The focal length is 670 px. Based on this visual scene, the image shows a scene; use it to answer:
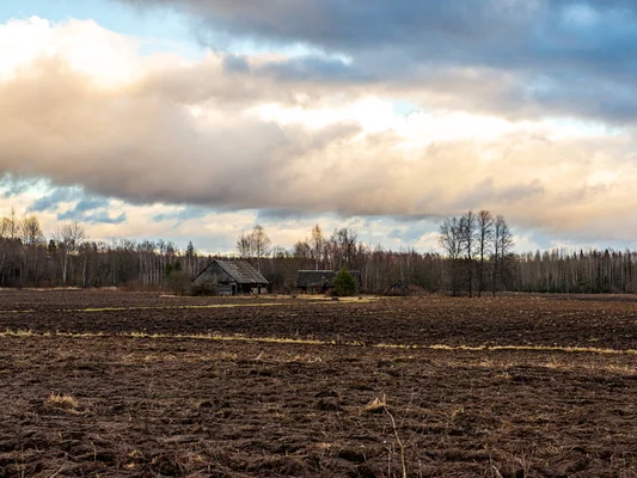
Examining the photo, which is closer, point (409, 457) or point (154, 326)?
point (409, 457)

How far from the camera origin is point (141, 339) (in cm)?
2546

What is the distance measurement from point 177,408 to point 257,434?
7.96ft

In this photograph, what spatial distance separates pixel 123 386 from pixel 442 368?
7.87 m

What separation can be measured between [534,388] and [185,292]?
2704 inches

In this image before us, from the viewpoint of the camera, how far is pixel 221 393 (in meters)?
12.6

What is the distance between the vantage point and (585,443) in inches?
339

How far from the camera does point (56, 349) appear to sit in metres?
21.0

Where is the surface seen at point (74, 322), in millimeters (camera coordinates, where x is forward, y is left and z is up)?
(34533, 12594, -4297)

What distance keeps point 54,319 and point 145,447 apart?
99.8 feet

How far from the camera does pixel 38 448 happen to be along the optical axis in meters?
8.40

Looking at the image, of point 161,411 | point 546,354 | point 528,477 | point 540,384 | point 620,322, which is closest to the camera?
point 528,477

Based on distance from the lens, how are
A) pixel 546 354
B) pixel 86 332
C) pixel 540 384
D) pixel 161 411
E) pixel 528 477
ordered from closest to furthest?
1. pixel 528 477
2. pixel 161 411
3. pixel 540 384
4. pixel 546 354
5. pixel 86 332

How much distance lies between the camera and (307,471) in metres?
7.37

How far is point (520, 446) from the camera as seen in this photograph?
8477 millimetres

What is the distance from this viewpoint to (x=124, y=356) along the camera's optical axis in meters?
19.1

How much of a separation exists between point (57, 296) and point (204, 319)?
137 feet

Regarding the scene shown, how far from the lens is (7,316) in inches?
1532

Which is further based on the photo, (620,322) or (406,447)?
(620,322)

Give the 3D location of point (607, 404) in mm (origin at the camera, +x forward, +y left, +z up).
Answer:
(11736, -5089, -2914)

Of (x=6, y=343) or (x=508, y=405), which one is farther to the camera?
(x=6, y=343)

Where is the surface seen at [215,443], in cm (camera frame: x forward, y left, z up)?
(857, 132, -263)

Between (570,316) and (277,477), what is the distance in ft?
126
